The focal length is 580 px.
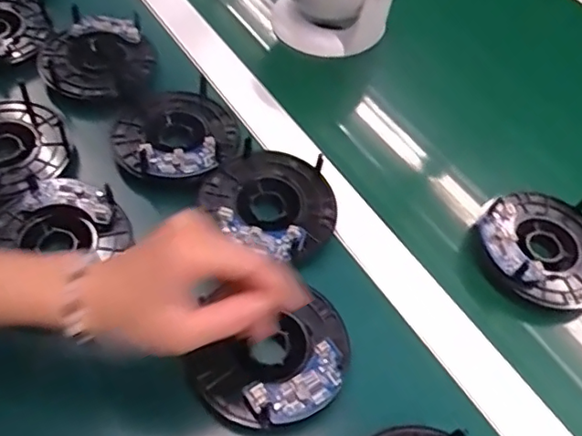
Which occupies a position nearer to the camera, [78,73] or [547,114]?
[78,73]

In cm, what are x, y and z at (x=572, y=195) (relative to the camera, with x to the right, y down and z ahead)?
(45.4, -3.6, 96.8)

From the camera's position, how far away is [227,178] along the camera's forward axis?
450mm

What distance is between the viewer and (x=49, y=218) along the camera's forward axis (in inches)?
16.16

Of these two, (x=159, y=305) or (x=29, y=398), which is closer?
(x=159, y=305)

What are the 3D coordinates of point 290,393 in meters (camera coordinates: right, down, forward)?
(-0.001, 0.106, 0.351)

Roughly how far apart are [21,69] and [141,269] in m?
0.318

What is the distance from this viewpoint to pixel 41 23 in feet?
1.763

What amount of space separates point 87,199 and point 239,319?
180 millimetres

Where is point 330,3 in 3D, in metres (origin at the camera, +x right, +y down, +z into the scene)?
(0.036, -0.201, 0.546)

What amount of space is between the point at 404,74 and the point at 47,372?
76.1 cm

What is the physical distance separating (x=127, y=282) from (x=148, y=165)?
16.9cm

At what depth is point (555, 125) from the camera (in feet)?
3.119

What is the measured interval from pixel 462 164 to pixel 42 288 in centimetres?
84.8

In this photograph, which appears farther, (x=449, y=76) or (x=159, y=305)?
(x=449, y=76)

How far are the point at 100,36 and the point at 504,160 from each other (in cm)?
70.7

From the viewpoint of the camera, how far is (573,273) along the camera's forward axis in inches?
17.47

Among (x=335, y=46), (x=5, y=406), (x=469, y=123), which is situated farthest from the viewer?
(x=469, y=123)

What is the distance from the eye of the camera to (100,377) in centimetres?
38.3

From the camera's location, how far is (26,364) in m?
0.371

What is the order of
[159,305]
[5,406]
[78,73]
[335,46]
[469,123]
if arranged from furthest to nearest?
[469,123], [335,46], [78,73], [5,406], [159,305]

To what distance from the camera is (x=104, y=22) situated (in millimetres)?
531

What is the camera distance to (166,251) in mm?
290
